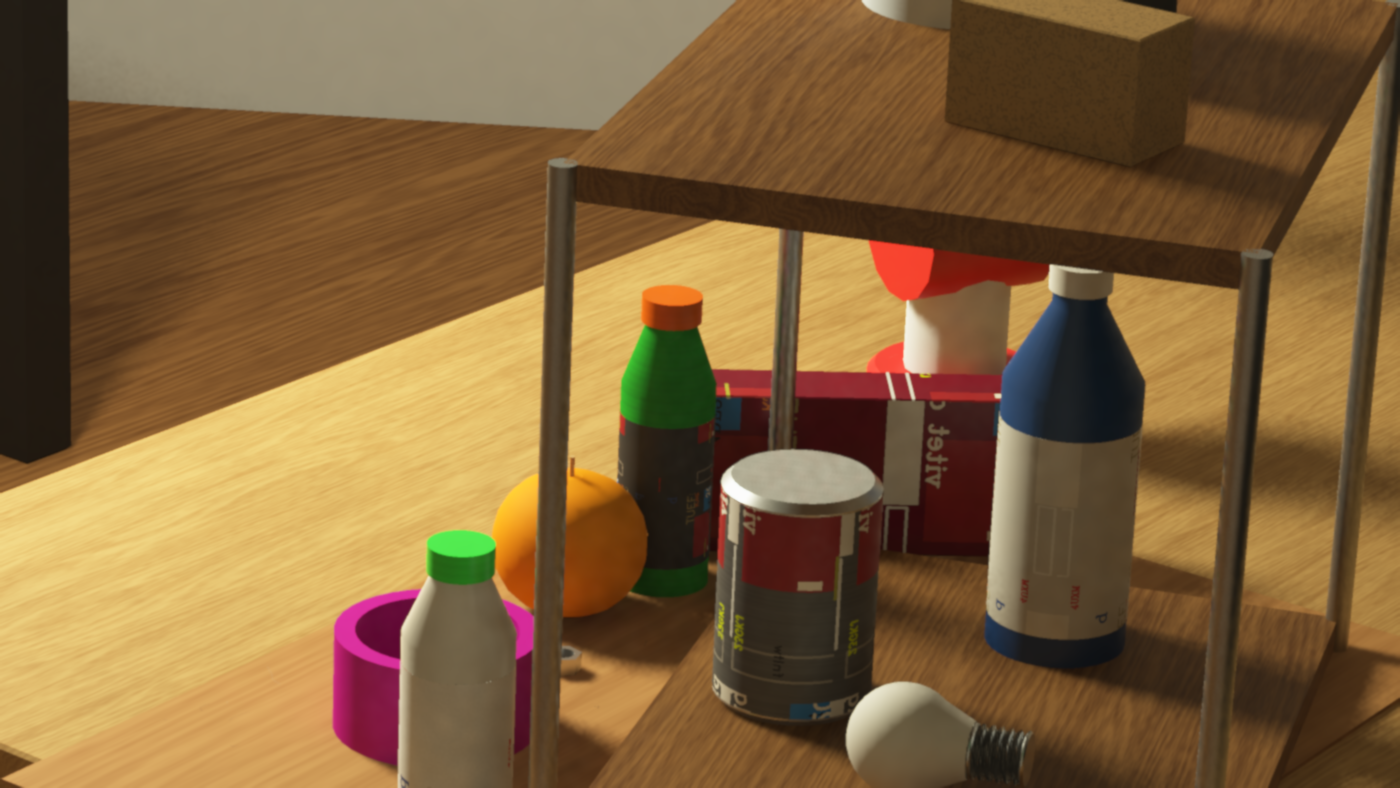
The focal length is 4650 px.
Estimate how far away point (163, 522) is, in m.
2.37
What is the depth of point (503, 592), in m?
2.30
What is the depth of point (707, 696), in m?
2.16
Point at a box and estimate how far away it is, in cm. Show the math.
Location: (1072, 75)
Edge pixels: (948, 69), (1188, 88)
Size in the image = sqrt((1188 - 948)^2 + (88 - 69)^2) = 241 px
True size: about 10.1 cm
Distance from the camera = focal length * true size / size in the image = 4650 * 10.1 / 241 = 194.9 cm
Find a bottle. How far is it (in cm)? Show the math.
Location: (1066, 483)
Edge pixels: (996, 462), (1138, 473)
Size in the image = sqrt((1138 - 996)^2 + (473 - 462)^2) = 142 px
True size: about 6.7 cm
Distance from the camera = focal length * true size / size in the image = 4650 * 6.7 / 142 = 219.4 cm
